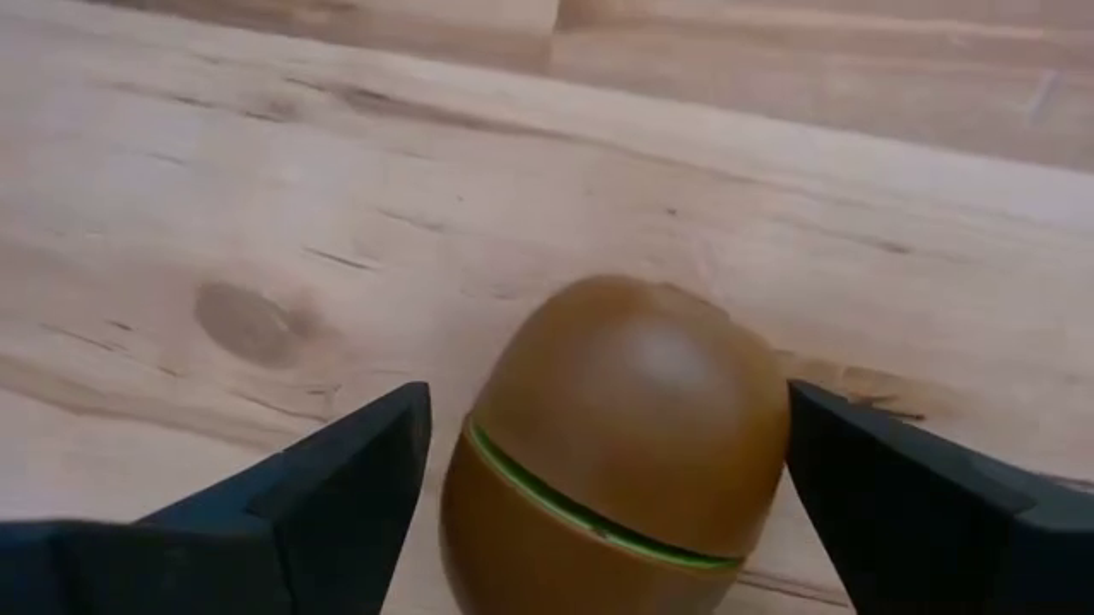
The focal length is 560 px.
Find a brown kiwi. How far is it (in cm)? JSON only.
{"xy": [617, 446], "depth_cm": 8.3}
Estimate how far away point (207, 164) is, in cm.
13.0
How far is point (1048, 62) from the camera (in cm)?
10.0
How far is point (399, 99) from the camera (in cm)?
12.1
